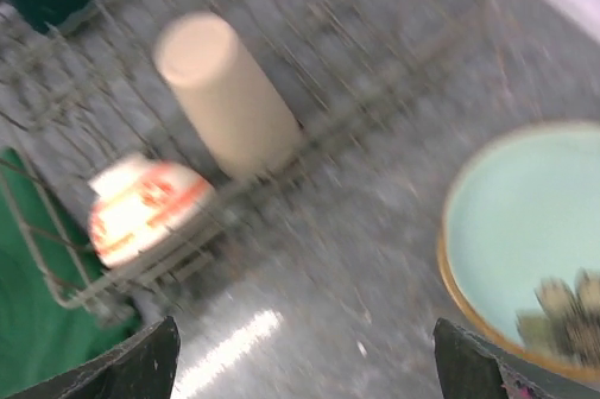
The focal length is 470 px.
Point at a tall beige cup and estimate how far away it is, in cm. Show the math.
Position in the image: (235, 108)
Edge pixels: (189, 118), (261, 70)
Apparent size = sqrt((261 - 189)^2 + (118 - 70)^2) = 87 px
True size ≈ 6.8 cm
Depth = focal length * true size / apparent size = 470 * 6.8 / 87 = 36.7 cm
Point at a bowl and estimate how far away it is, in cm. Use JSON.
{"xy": [566, 244], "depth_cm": 37.0}
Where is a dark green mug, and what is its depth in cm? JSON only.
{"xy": [45, 6], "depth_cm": 50.4}
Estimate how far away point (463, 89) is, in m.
0.44
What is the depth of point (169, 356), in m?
0.14
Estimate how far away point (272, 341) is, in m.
0.41
